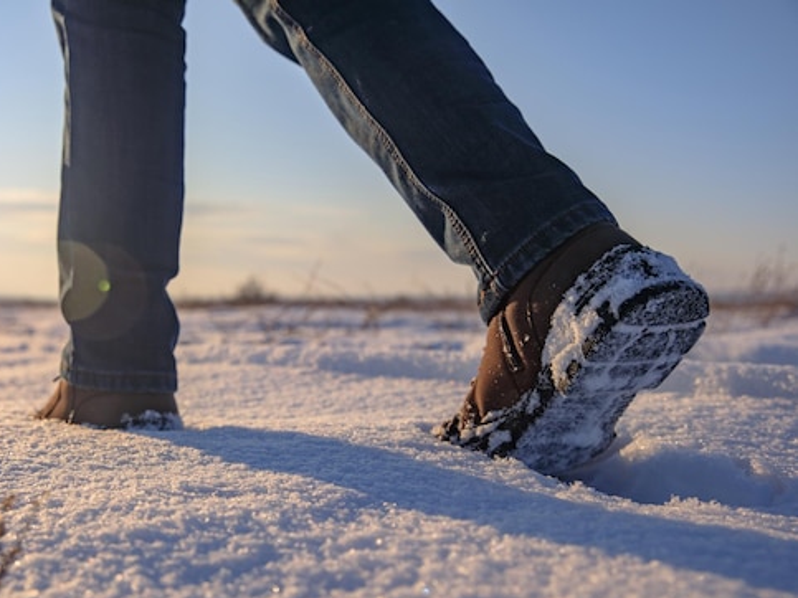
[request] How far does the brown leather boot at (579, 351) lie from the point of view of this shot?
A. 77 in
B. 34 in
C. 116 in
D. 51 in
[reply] B
